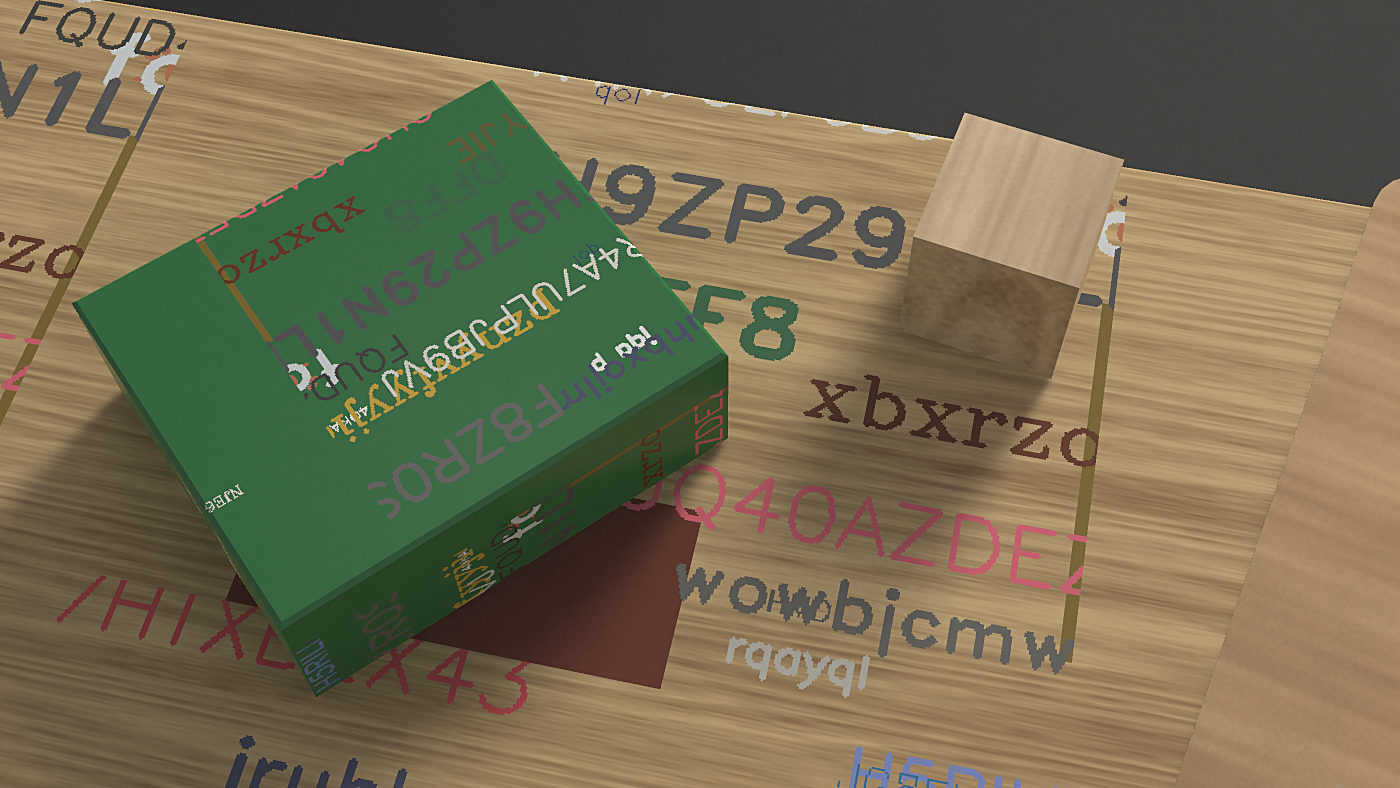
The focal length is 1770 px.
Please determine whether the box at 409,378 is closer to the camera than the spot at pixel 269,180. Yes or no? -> yes
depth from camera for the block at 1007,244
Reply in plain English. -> The picture puts the block at 1007,244 at a depth of 29.4 cm.
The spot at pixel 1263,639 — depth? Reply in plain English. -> Seen from the camera, the spot at pixel 1263,639 lies at a depth of 28.7 cm.
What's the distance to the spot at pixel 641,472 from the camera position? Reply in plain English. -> From the look of it, the spot at pixel 641,472 is 29.6 cm from the camera.
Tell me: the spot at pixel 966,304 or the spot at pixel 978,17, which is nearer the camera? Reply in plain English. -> Comparing the spot at pixel 966,304 with the spot at pixel 978,17, the nearer to the camera is the spot at pixel 966,304.
